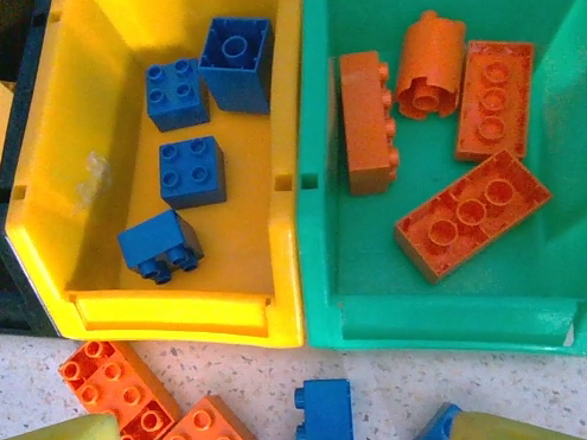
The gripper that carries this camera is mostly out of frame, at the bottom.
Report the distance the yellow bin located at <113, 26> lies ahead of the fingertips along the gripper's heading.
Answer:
Around 21.3 centimetres
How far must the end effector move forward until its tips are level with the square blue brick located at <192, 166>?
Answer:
Around 17.6 centimetres
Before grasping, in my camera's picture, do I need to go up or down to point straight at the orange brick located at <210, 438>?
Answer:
Down
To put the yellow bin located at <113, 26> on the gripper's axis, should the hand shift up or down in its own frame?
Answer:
Up
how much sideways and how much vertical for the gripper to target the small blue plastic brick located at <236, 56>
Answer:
2.2 centimetres left and 6.4 centimetres up
